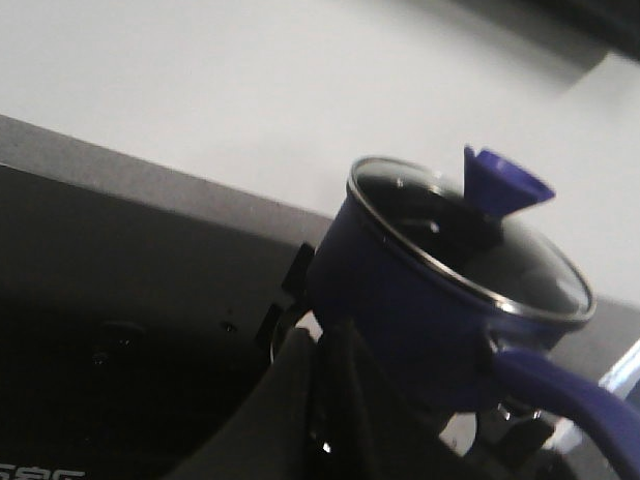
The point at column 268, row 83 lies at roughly 50.4 cm from the camera.
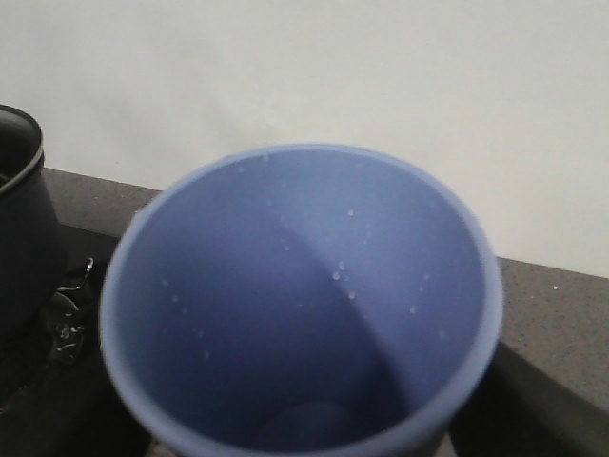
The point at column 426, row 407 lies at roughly 6.4 cm from the camera.
